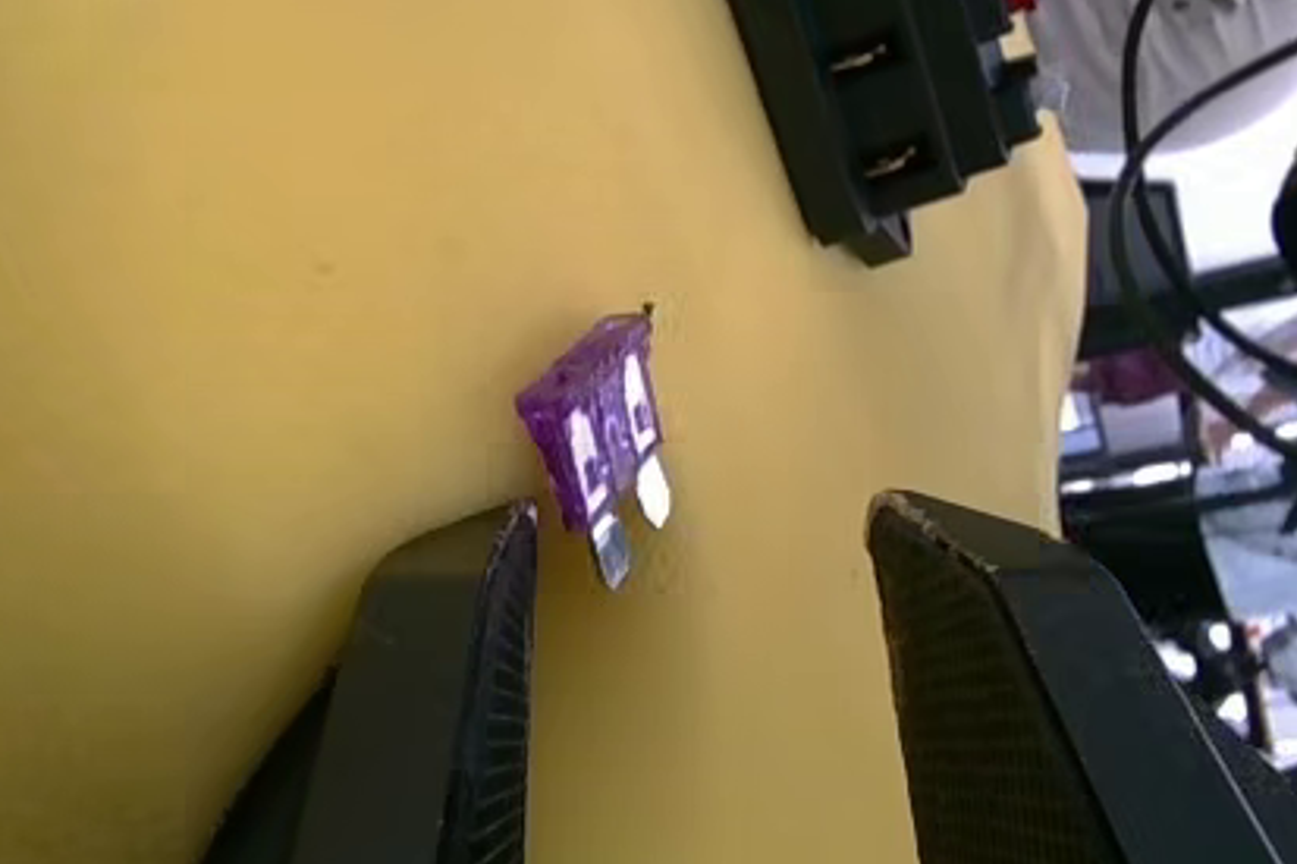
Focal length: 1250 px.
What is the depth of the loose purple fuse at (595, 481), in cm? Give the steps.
Real size ≈ 2.2 cm
Edge pixels: (582, 337), (605, 578)
Size in pixels = √((605 − 582)² + (578 − 337)²) = 242 px
Depth = focal length × real size ÷ size in pixels = 1250 × 2.2 ÷ 242 = 11.4 cm
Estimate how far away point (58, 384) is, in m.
0.069
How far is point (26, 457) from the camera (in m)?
0.067
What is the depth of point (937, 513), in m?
0.091
